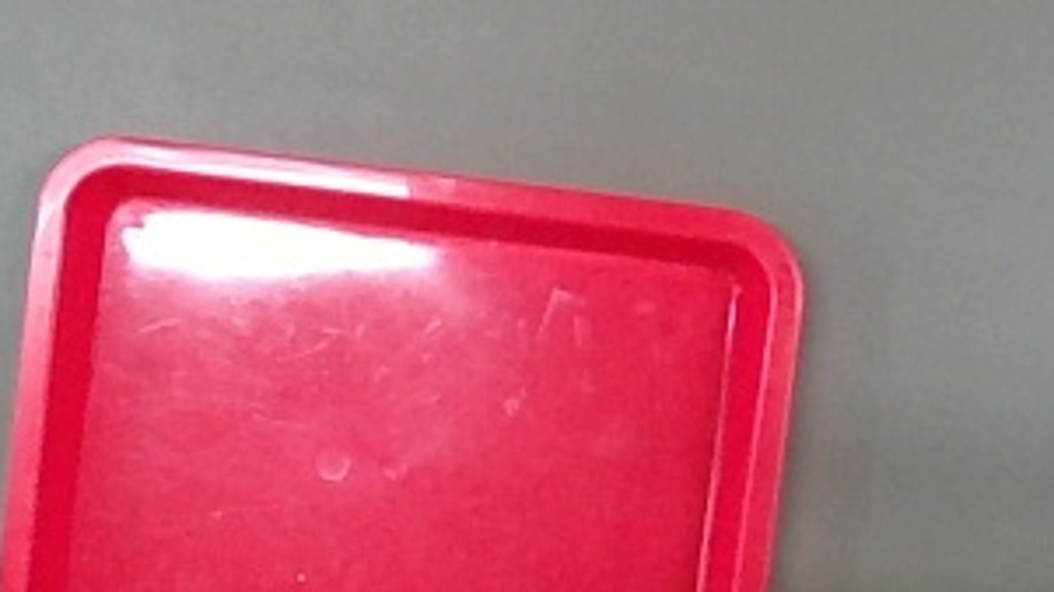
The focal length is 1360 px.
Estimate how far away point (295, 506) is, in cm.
61.9
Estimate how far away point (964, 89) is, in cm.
61.3
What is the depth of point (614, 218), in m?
0.584
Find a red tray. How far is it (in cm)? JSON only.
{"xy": [393, 471], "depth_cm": 61.8}
